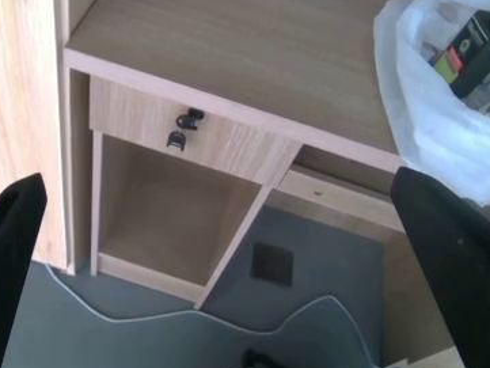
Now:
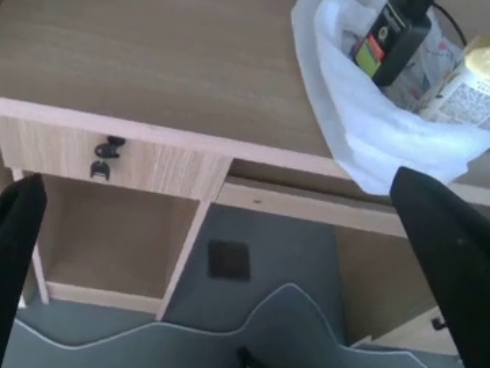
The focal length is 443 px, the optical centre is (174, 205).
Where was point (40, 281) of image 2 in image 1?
[92, 252]
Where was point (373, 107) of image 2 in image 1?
[444, 107]
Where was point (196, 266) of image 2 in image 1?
[240, 264]
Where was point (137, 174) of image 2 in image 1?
[209, 150]
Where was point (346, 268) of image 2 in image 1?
[391, 290]
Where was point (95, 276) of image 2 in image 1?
[145, 254]
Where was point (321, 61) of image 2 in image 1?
[398, 65]
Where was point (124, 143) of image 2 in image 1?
[203, 117]
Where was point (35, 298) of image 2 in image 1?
[85, 268]
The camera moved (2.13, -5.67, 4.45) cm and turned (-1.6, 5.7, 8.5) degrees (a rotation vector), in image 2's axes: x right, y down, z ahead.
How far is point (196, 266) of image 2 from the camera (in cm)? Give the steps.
Match in image 1: (240, 264)
Lens distortion: small
Corrected for the turn = (240, 264) rotated by (1.6, -5.7, -8.5) degrees = (202, 244)
Shift in y = 244 - 266 = -22 px
Pixels from centre = 244 - 205 = 39 px
Depth = (focal length * move down - pixels from centre * move ahead) / shift = (443 * (-5.67) - 39 * 4.45) / (-22) = (-2511.81 - 173.55) / (-22) = -2685.36 / (-22) = 122.1 cm
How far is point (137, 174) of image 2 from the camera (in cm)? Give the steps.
Match in image 1: (209, 150)
Lens distortion: small
Corrected for the turn = (209, 150) rotated by (1.6, -5.7, -8.5) degrees = (156, 136)
Shift in y = 136 - 174 = -38 px
Pixels from centre = 136 - 205 = -69 px
Depth = (focal length * move down - pixels from centre * move ahead) / shift = (443 * (-5.67) - (-69) * 4.45) / (-38) = (-2511.81 - (-307.05)) / (-38) = -2204.76 / (-38) = 58.0 cm
